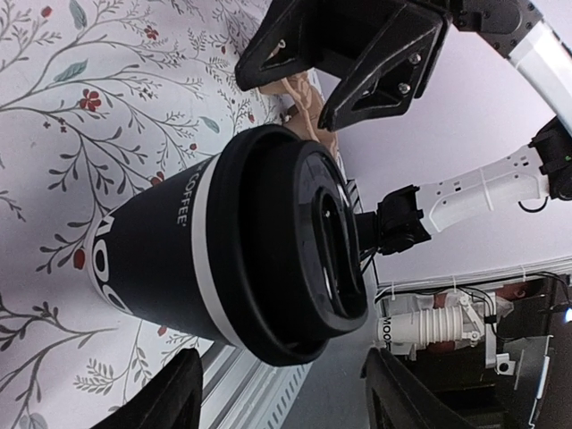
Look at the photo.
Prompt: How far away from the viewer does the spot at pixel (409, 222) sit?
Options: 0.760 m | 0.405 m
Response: 0.405 m

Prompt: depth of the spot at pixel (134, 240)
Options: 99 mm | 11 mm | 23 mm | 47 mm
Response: 99 mm

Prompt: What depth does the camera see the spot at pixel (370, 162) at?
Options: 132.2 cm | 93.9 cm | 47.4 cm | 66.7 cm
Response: 66.7 cm

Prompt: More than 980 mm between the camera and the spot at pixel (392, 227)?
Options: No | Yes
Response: No

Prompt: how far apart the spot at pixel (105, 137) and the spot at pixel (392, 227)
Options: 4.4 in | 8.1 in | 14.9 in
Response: 14.9 in

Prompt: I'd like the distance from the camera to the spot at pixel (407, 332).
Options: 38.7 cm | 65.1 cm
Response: 65.1 cm

